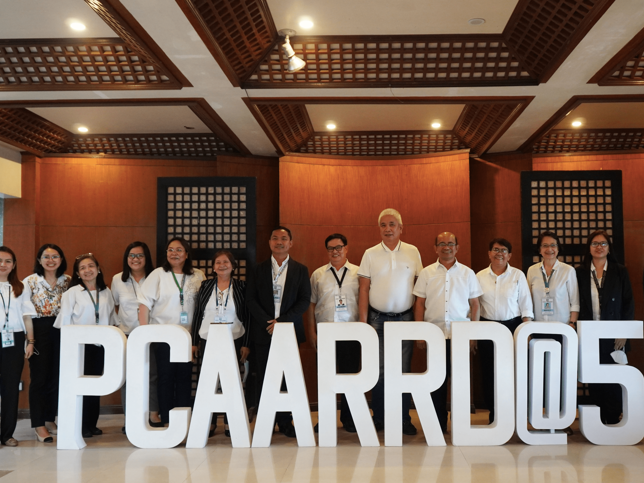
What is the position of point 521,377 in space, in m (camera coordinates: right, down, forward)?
(1.42, 0.97, 4.18)

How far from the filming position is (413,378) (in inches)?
165

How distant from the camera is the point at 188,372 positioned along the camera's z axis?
16.0 feet

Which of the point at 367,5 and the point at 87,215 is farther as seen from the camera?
the point at 87,215

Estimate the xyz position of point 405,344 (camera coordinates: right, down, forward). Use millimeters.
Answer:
(676, 826, 4737)

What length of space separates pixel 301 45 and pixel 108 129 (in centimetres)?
303

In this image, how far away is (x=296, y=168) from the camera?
21.8 feet

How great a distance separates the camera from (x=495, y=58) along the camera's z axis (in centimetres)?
429

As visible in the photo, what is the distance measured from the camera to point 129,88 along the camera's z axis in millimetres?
4536

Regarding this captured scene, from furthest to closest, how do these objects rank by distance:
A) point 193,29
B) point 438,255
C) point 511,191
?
point 511,191 → point 438,255 → point 193,29

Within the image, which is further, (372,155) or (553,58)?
(372,155)

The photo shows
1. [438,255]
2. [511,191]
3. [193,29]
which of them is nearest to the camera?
[193,29]

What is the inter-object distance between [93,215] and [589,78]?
522cm

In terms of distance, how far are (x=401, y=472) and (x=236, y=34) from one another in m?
2.95

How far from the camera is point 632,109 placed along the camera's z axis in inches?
220

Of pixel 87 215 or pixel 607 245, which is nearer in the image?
pixel 607 245

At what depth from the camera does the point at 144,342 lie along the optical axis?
4254 mm

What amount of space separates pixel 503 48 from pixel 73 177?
4847 mm

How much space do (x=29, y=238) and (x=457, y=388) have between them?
483 centimetres

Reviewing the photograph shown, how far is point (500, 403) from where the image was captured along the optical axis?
415 cm

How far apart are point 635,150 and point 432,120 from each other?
7.82ft

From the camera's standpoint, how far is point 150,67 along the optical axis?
4371 mm

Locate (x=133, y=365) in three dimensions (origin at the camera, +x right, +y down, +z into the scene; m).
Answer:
(-1.35, 0.89, 4.26)
